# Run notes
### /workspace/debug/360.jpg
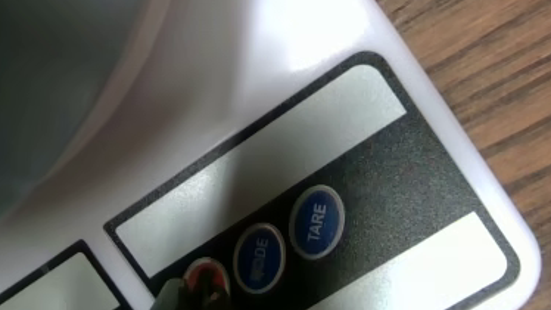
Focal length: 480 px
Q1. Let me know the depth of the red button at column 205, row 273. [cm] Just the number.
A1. 10.3

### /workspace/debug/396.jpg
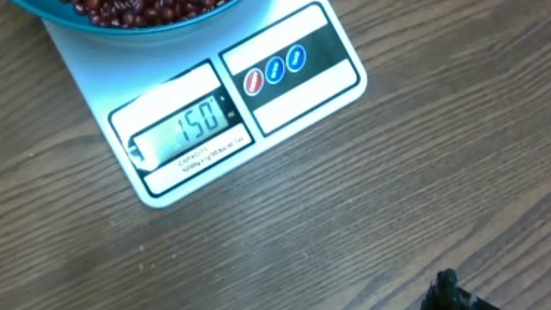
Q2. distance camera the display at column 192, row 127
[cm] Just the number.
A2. 27.1

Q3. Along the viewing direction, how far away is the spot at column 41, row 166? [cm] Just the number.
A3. 27.2

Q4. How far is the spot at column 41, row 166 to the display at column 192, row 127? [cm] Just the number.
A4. 9.5

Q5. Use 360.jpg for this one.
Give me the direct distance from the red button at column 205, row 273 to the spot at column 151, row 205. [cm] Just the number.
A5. 1.9

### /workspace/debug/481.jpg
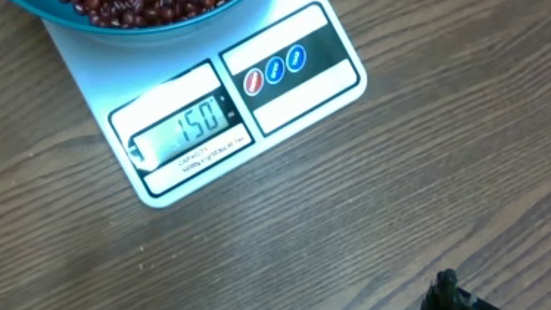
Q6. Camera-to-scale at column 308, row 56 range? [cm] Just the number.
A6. 28.5

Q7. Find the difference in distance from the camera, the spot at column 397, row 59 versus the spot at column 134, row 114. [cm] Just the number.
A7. 4.9

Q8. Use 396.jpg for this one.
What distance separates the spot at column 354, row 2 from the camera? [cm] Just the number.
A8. 31.2

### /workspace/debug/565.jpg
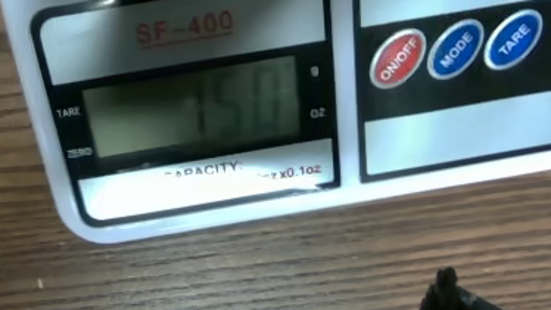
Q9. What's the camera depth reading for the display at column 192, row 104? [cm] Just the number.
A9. 11.4

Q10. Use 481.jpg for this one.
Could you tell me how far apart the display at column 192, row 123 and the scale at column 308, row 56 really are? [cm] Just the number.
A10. 7.8

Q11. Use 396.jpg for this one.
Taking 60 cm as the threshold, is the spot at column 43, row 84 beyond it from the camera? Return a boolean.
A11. False

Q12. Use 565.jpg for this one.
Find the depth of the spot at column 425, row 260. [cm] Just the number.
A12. 15.8

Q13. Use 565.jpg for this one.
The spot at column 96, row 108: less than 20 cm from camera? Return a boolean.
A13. True

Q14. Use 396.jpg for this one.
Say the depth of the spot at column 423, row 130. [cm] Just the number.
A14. 31.2

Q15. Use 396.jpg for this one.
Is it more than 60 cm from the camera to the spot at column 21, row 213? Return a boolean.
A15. False

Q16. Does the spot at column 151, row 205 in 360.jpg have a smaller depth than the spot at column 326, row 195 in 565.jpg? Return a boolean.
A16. True

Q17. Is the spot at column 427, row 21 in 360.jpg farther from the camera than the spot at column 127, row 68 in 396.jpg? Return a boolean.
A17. False

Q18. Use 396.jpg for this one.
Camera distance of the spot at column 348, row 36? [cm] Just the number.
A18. 30.9

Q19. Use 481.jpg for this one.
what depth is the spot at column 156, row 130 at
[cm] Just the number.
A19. 26.7

